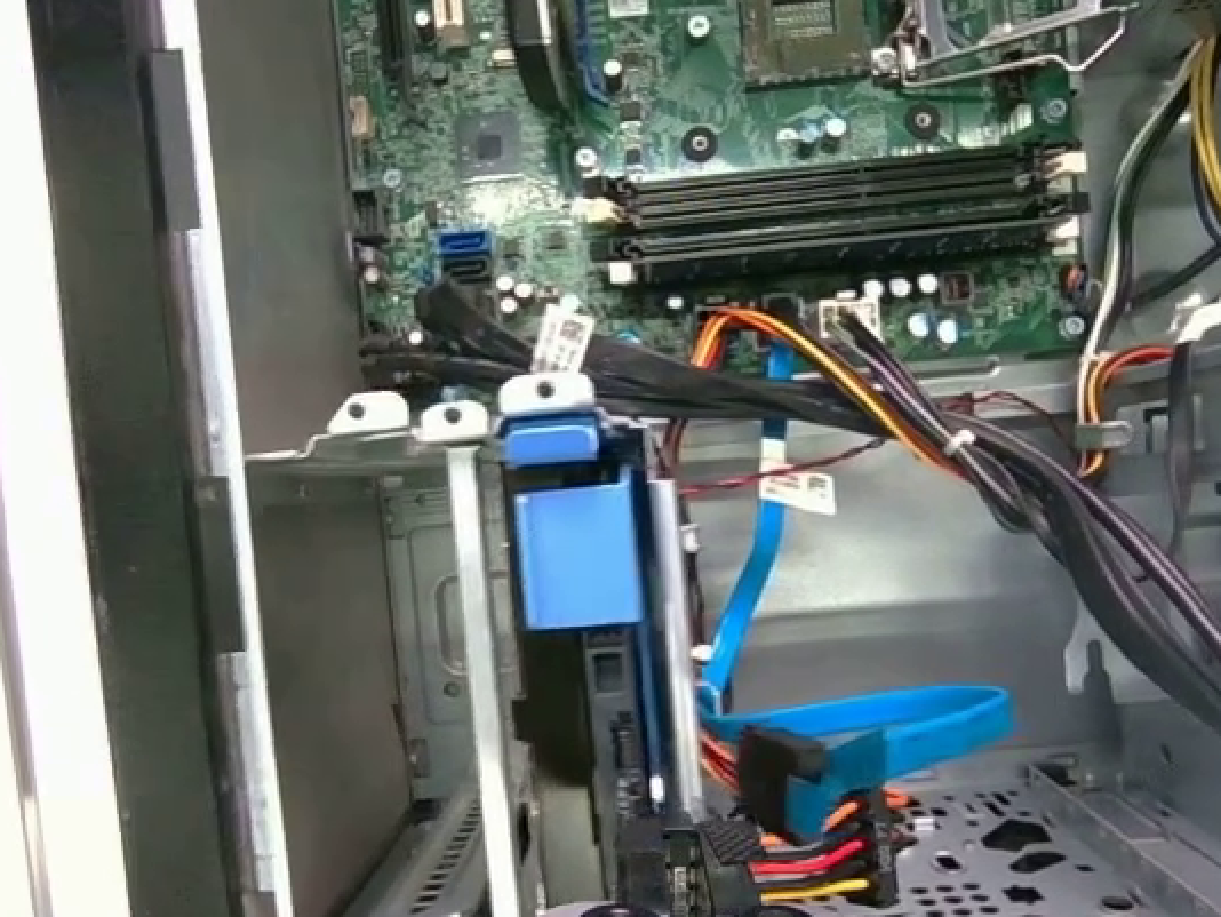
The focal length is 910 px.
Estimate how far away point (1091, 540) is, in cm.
21.8
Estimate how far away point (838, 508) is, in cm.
32.4
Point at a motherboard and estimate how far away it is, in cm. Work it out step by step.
Position in the image: (645, 138)
Edge pixels: (348, 157), (1075, 157)
Apparent span = 1075 − 348 = 727 px
Actual span ≈ 23.9 cm
Distance from the camera = focal length × actual span / apparent span = 910 × 23.9 / 727 = 29.9 cm
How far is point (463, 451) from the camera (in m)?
0.17
